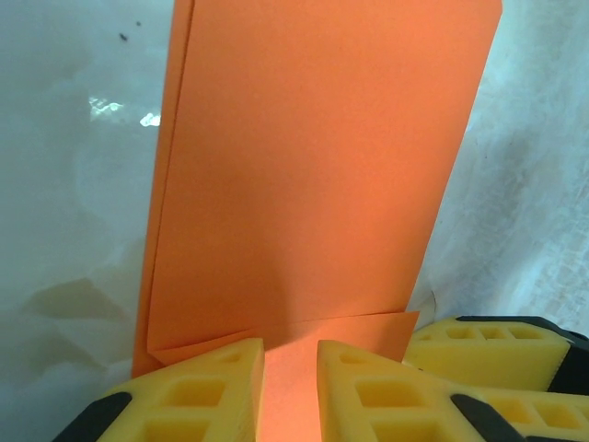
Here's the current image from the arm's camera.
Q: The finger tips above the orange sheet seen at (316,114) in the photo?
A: no
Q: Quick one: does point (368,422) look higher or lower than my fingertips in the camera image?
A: lower
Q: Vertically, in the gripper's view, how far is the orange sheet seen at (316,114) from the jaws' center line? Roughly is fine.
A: 0.06 meters up
